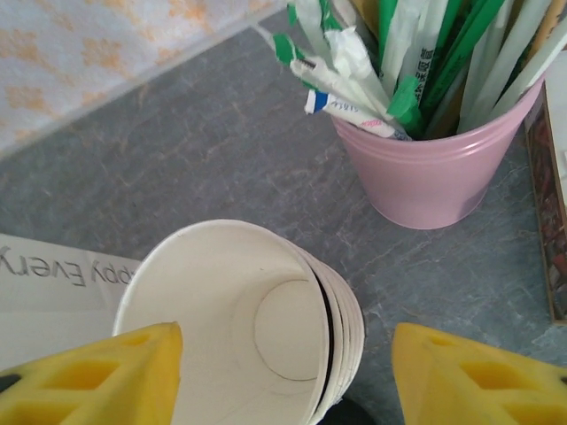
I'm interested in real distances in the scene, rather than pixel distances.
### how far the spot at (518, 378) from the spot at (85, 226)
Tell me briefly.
Looks like 47.7 centimeters.

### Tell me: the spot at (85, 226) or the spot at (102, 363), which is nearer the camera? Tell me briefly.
It's the spot at (102, 363).

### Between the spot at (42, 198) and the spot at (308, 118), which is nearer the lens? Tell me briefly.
The spot at (308, 118) is closest.

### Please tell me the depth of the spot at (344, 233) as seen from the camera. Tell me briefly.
It's roughly 31.9 centimeters from the lens.

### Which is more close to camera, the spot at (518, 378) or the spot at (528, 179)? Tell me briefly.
The spot at (518, 378) is the nearer one.

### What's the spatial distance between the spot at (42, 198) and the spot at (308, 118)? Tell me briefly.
Looks like 39.1 centimeters.

